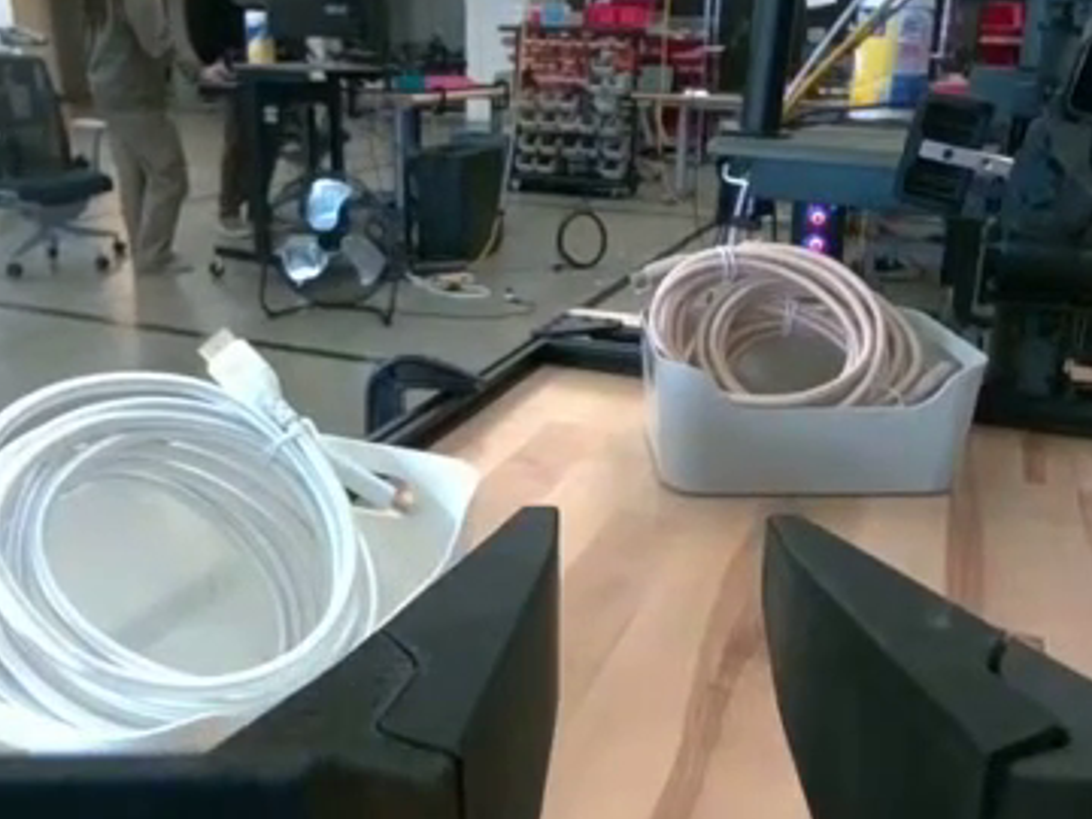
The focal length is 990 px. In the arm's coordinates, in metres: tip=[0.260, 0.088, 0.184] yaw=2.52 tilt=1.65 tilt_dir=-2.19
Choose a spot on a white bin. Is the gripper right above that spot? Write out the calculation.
White bin: pixel (729, 450)
Going straight down, the gripper lands: below the picture
Gap right in the picture ≈ 0.077 m
Gap up in the picture ≈ 0.407 m
Picture right, in the arm's axes = (cos(yaw), sin(yaw)) = (cos(2.52), sin(2.52)) = (-0.813, 0.582)
Picture up, in the arm's axes = (-sin(yaw), cos(yaw)) = (-0.582, -0.813)
Move = gap right × picture right + gap up × picture up = 0.077 × (-0.813, 0.582) + 0.407 × (-0.582, -0.813) = (-0.299, -0.286) m
Goal = tip + move = (0.260, 0.088) + (-0.299, -0.286) = (-0.039, -0.198) m
Length of the move = √((-0.299)² + (-0.286)²) = 0.414 m
Lined up (within 0.02 m)? 0.414 ≥ 0.02, so no
